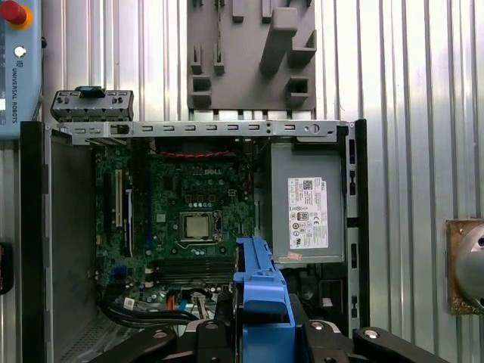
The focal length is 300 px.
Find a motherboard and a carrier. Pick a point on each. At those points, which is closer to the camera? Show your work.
Motherboard: pixel (185, 219), depth ≈ 45.5 cm
Carrier: pixel (261, 299), depth ≈ 11.7 cm
Comparison: 11.7 < 45.5
Closer to the camera: carrier
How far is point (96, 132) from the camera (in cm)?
30.4
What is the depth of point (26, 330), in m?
0.298
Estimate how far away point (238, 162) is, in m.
0.464
